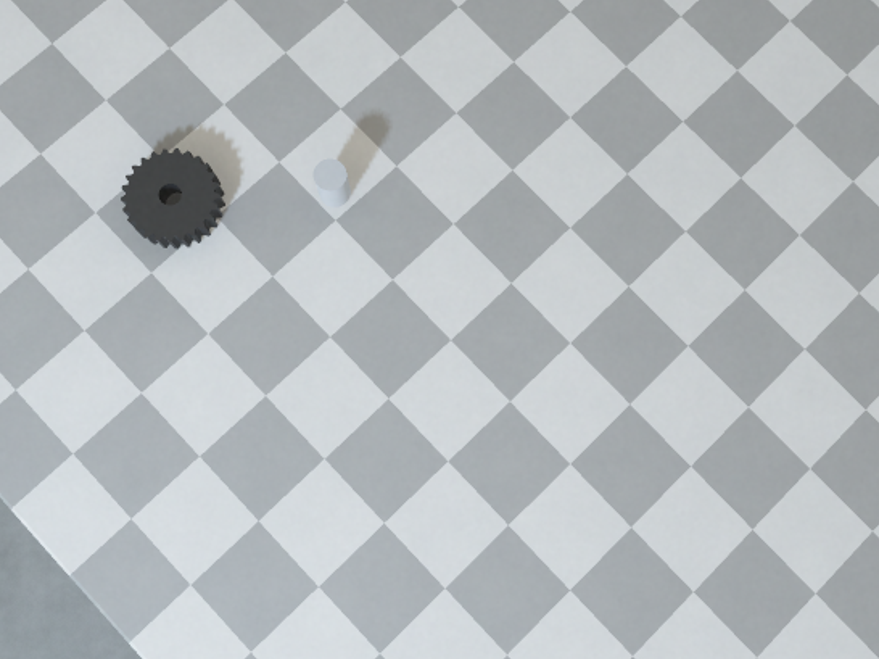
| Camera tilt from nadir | 10° |
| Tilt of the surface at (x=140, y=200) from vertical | 90° |
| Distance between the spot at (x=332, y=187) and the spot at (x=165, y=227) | 0.09 metres |
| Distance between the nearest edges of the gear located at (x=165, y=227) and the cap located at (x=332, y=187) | 0.05 metres |
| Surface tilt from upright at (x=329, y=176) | 90° |
